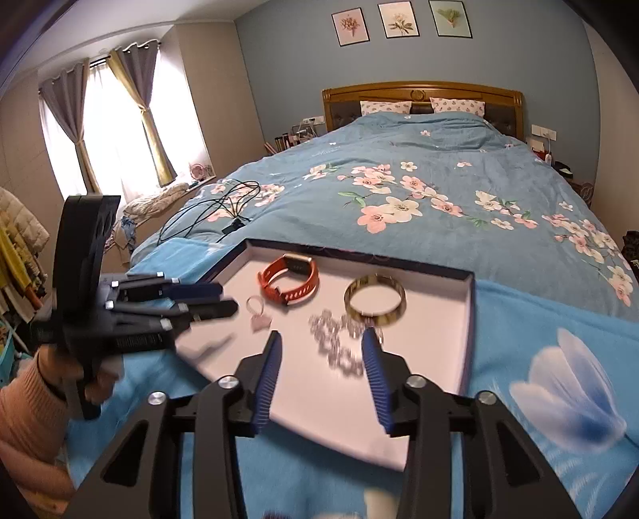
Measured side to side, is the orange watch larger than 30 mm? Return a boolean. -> true
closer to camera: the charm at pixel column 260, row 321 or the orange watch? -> the charm
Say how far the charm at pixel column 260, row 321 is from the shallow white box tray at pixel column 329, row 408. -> around 119 mm
